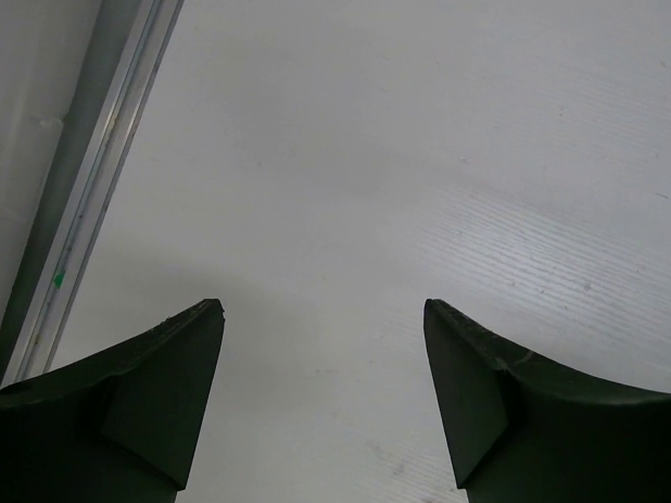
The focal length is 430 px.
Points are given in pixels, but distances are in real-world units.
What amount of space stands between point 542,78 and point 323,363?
10.75 inches

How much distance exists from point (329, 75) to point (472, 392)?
291 millimetres

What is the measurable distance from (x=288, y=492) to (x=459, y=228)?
24.0 cm

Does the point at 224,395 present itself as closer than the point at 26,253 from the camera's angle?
Yes

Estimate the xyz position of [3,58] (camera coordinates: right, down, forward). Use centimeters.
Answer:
(-24.9, -14.5, 32.1)

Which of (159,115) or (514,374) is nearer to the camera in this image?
(514,374)

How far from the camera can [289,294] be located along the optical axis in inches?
12.79

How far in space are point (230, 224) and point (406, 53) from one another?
18.8cm

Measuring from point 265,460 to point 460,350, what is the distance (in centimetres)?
26.9

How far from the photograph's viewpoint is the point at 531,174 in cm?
32.0

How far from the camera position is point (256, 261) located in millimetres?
327

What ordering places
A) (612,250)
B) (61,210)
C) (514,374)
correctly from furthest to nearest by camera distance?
(61,210), (612,250), (514,374)

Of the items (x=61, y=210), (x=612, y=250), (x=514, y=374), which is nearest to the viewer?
(x=514, y=374)

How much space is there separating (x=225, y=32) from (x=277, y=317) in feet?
0.746

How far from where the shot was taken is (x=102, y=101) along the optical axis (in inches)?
15.28

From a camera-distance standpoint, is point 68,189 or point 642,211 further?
point 68,189

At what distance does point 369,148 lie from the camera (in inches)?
12.85

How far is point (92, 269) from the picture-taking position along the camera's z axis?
0.333 metres

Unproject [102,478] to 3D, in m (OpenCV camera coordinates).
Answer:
(-0.042, 0.041, 0.075)

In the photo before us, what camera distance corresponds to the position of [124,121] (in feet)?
1.168

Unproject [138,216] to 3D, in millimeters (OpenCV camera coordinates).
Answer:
(-155, -27, 333)

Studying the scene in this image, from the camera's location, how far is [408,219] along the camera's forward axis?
0.323m

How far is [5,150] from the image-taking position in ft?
1.135
